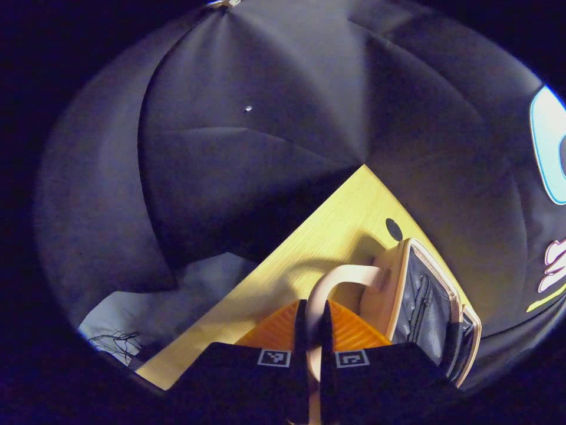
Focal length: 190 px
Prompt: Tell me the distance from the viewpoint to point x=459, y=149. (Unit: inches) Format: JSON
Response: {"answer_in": 7.9}

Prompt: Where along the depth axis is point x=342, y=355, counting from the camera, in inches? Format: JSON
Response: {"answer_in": 2.3}

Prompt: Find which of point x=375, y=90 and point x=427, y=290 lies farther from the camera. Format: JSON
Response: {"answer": "point x=375, y=90"}

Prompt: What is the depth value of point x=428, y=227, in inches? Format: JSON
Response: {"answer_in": 14.3}

